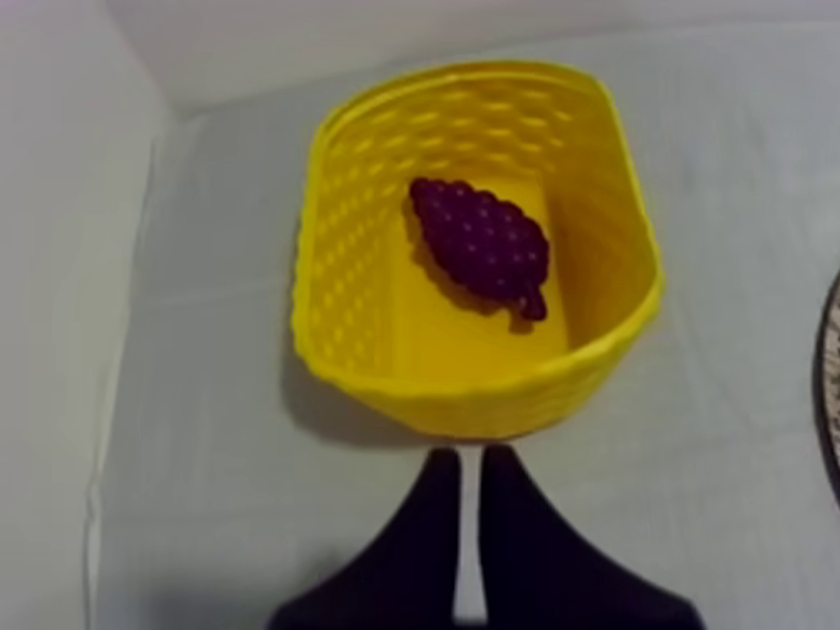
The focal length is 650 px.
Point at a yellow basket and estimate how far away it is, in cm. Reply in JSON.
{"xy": [596, 361], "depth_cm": 30.1}
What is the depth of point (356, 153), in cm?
43.6
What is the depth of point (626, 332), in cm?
29.5
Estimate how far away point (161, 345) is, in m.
0.489
